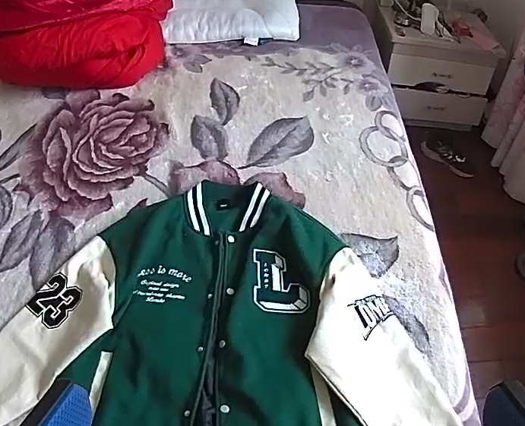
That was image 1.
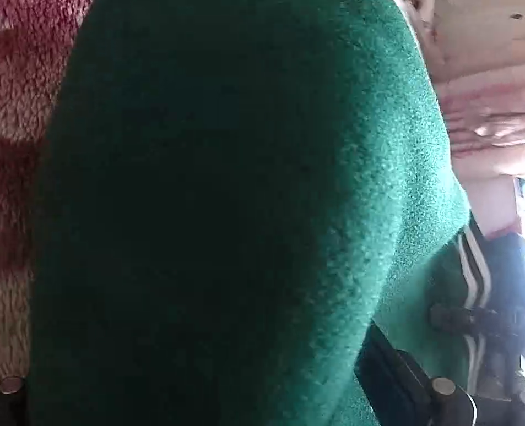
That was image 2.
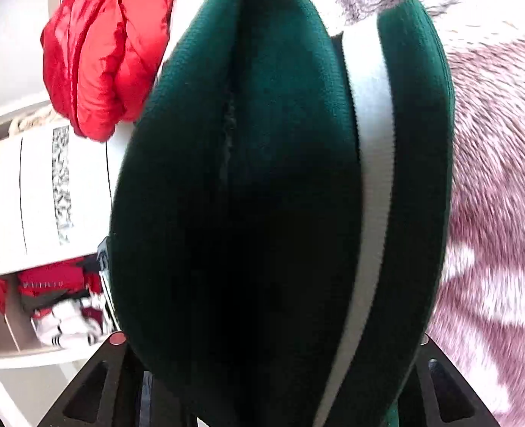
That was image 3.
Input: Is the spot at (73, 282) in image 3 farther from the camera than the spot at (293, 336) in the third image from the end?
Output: Yes
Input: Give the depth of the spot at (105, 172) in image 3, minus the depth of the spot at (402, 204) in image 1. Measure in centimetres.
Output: 19.9
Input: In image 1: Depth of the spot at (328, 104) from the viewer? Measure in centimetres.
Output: 132.6
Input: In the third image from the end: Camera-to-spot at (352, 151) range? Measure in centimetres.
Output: 119.7
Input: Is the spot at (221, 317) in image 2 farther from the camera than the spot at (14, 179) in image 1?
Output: No
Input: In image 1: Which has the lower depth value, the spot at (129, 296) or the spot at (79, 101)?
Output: spot at (129, 296)
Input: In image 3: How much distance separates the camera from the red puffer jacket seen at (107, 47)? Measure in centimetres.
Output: 39.7
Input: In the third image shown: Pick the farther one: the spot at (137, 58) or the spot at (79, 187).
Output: spot at (79, 187)
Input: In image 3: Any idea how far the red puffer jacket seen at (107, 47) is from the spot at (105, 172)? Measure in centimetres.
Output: 108.9
